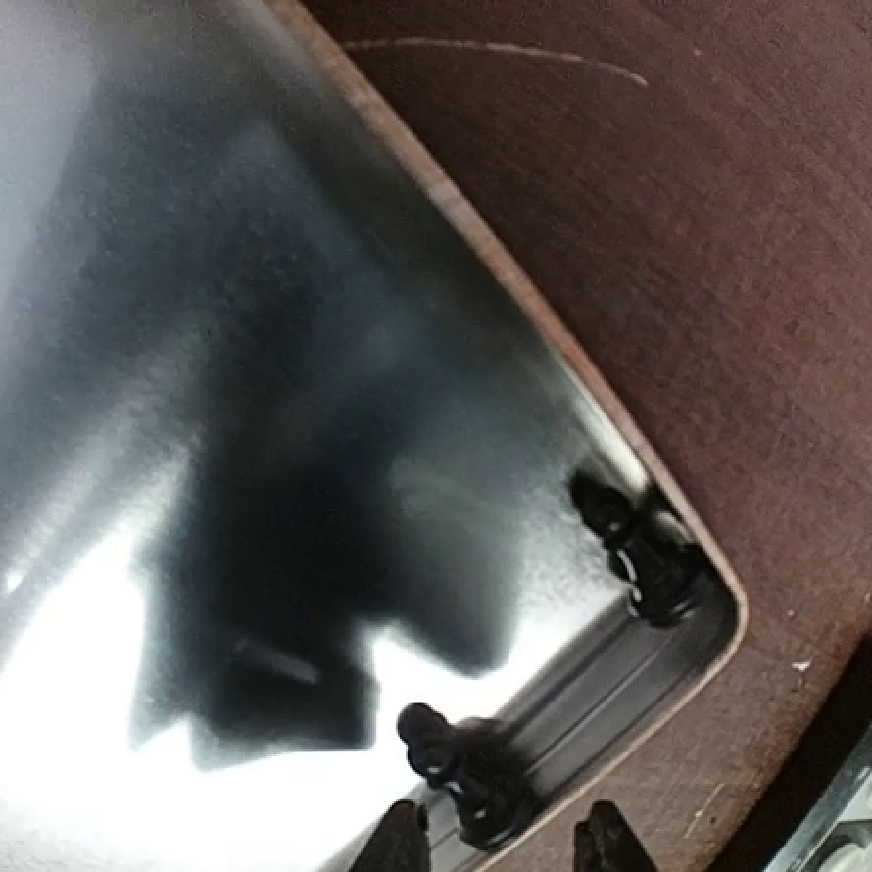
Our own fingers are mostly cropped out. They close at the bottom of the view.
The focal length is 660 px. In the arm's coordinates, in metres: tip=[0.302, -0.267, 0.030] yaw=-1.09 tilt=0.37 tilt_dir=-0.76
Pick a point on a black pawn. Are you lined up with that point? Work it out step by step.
Black pawn: at (467, 759)
Going straight down, the gripper lands at: (481, 788)
Error right in the image ≈ -0.001 m
Error up in the image ≈ 0.003 m
Image right, in the arm's axes = (cos(yaw), sin(yaw)) = (cos(-1.09), sin(-1.09)) = (0.462, -0.887)
Image up, in the arm's axes = (-sin(yaw), cos(yaw)) = (0.887, 0.462)
Move = error right × image right + error up × image up = -0.001 × (0.462, -0.887) + 0.003 × (0.887, 0.462) = (0.002, 0.002) m
Target = tip + move = (0.302, -0.267) + (0.002, 0.002) = (0.304, -0.265) m
Distance to move = √(0.002² + 0.002²) = 0.003 m
Lined up (within 0.02 m)? 0.003 < 0.02, so yes
